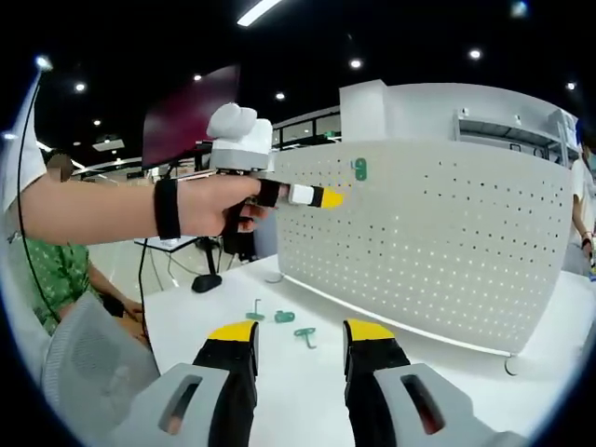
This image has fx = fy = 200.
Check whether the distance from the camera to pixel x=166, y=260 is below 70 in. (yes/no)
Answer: no
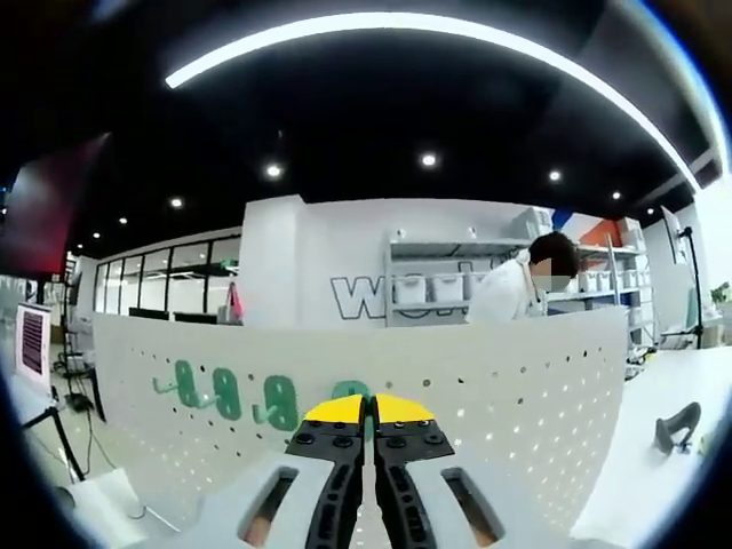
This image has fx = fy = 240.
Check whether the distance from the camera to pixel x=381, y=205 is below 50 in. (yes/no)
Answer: no
